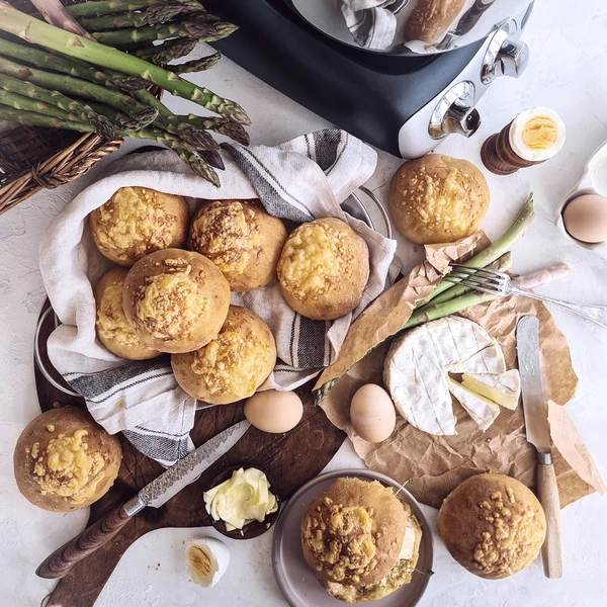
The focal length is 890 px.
Prompt: Any idea how wide the silver knife at <540, 439> is?
(A) 2.0 cm
(B) 1.0 cm
Response: (A) 2.0 cm

Prompt: Does the brown parchment paper at <468, 441> surpass 20 cm in width?
(A) No
(B) Yes
Response: (B) Yes

Prompt: Now determine: the silver knife at <540, 439> or the green asparagus spear at <159, 33>, which is farther from the camera?
(A) the green asparagus spear
(B) the silver knife
Response: (B) the silver knife

